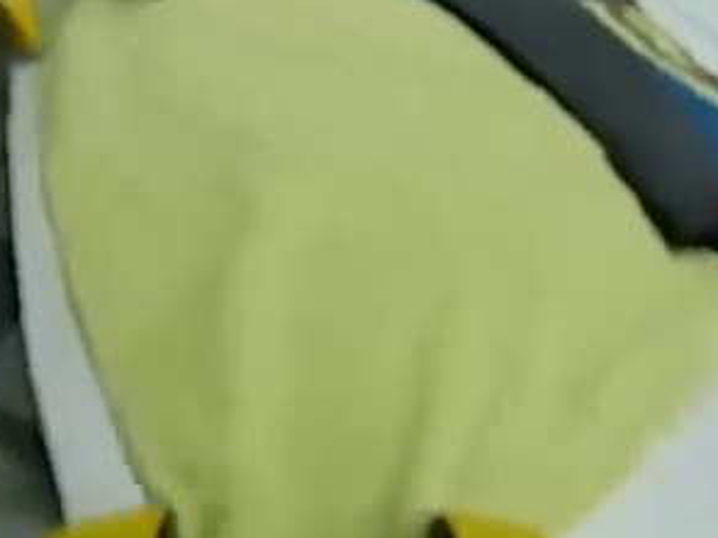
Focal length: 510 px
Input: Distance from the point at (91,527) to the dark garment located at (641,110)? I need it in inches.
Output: Around 11.7 in, point to point.
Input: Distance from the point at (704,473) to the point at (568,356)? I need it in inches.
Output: Around 2.7 in, point to point.
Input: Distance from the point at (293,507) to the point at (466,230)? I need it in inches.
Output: Around 4.3 in, point to point.
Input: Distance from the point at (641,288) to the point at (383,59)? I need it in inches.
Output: Around 6.3 in, point to point.
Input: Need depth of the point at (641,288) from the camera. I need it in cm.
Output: Roughly 17.3 cm.
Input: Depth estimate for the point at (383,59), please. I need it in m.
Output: It's roughly 0.239 m from the lens.
